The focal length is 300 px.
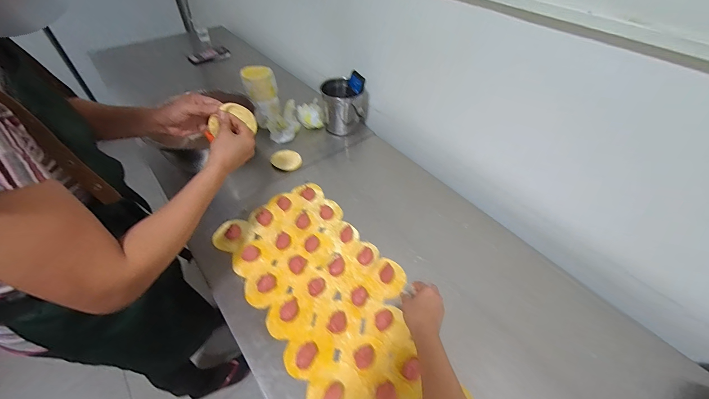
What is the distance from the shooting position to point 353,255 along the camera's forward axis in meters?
0.651

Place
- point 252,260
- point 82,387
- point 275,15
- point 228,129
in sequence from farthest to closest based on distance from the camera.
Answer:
1. point 275,15
2. point 82,387
3. point 252,260
4. point 228,129

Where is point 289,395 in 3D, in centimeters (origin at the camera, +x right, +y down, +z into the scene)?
(-10.4, 31.1, 47.7)

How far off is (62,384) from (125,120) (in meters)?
1.225

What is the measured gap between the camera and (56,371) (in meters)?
1.162

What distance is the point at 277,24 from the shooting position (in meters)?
2.105

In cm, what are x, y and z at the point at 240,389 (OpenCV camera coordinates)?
(-43.1, 71.9, 113.4)

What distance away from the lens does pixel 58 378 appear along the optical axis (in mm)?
1151

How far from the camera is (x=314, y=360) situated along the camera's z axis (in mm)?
510

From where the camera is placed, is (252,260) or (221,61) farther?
(221,61)

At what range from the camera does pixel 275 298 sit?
1.893 feet

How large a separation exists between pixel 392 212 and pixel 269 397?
1.855ft

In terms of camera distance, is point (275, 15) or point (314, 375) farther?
point (275, 15)

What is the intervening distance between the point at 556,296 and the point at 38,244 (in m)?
0.882

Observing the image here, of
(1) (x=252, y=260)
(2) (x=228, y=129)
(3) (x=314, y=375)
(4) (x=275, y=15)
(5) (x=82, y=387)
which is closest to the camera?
(3) (x=314, y=375)

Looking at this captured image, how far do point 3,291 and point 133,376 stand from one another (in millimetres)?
990

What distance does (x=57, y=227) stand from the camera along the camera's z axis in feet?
1.049

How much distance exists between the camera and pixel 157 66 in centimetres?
146.7

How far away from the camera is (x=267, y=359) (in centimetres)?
51.6

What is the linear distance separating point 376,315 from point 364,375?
4.02 inches

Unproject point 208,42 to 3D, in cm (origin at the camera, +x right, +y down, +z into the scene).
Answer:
(-66.2, -71.3, 136.2)

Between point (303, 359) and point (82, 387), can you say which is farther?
point (82, 387)

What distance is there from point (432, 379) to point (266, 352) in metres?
0.295
